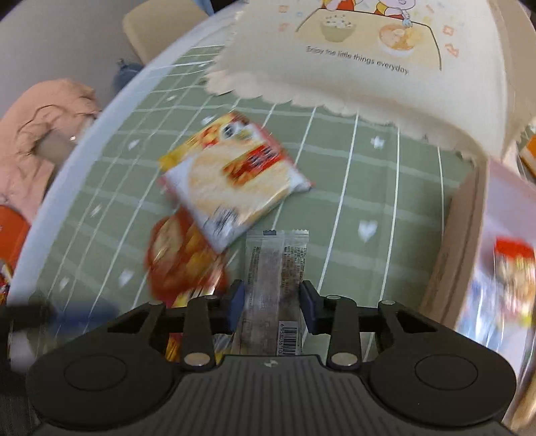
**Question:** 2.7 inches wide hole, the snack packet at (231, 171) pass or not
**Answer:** no

